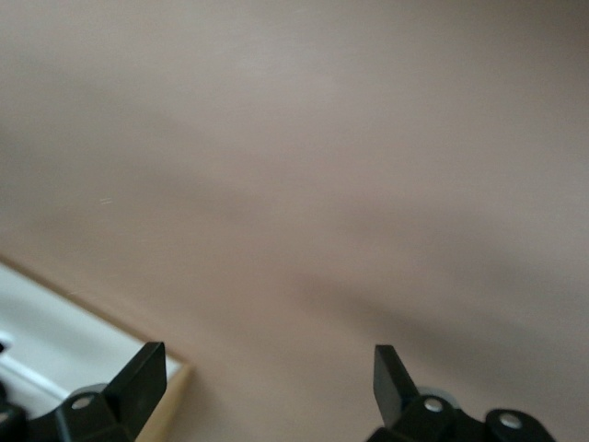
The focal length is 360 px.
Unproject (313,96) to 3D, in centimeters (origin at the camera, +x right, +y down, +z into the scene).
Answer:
(1.5, -11.6, 32.6)

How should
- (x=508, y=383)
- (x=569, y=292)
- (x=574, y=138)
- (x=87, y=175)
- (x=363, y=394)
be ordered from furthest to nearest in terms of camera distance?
(x=87, y=175) > (x=363, y=394) > (x=508, y=383) > (x=569, y=292) > (x=574, y=138)

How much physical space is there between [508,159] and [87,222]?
1.452ft

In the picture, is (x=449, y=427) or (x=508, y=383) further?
(x=508, y=383)

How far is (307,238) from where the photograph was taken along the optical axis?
355 millimetres

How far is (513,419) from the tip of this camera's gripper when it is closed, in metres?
0.10

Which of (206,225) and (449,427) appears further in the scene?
(206,225)

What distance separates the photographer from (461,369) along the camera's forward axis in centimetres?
34.6

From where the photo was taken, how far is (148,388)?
133 millimetres

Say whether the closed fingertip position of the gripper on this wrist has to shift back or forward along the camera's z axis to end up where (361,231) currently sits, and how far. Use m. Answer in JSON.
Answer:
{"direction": "forward", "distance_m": 0.177}

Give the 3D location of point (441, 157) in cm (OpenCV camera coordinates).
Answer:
(12.7, -5.7, 31.1)

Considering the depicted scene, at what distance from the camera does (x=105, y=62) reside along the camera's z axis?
1.204 ft

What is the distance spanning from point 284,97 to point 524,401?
36.9 cm

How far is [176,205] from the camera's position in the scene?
1.255 ft

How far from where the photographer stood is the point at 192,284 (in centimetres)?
39.8

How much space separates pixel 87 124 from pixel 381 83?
31.3 centimetres

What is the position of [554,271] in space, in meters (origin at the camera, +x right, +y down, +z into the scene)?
(0.225, 0.043, 0.309)

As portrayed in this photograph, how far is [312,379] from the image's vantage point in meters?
0.39

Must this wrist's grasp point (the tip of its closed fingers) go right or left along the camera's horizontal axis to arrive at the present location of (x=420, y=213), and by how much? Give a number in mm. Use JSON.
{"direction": "right", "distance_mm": 123}

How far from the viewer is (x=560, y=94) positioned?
28.1 cm

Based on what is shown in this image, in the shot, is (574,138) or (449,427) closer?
(449,427)

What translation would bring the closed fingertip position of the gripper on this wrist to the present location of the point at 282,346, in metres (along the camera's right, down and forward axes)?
(-0.004, 0.075, 0.223)

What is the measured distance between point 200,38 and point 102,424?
338mm

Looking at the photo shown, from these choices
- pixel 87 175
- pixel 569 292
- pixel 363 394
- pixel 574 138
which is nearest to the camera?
pixel 574 138

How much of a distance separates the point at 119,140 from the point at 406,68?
299mm

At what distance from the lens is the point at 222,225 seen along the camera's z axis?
374 mm

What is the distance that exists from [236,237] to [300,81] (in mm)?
166
